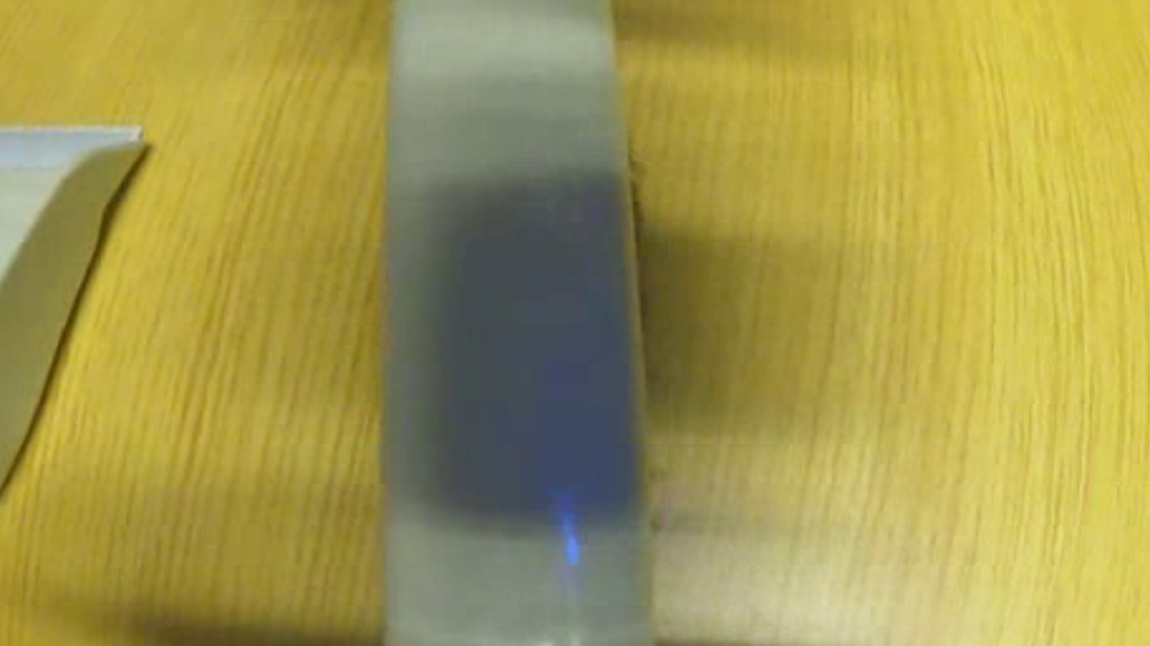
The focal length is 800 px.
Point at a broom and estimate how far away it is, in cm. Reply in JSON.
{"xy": [518, 359], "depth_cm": 10.4}
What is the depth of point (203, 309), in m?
0.162
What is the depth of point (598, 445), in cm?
10.4
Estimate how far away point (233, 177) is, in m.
0.166
